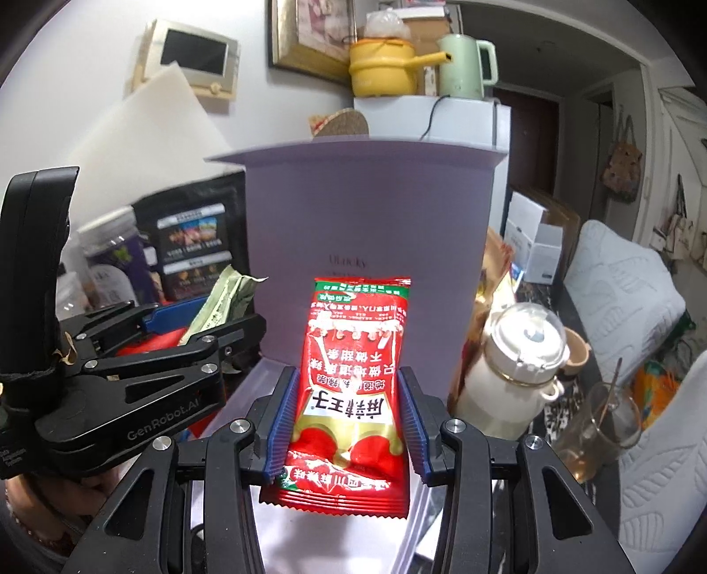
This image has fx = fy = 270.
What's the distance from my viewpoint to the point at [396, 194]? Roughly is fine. 19 cm
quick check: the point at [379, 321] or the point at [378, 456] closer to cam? the point at [378, 456]
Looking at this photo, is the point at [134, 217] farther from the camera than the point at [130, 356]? yes
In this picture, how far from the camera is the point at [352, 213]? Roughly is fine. 21 cm
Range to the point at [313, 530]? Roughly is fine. 19 cm
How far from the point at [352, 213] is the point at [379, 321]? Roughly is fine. 12 cm
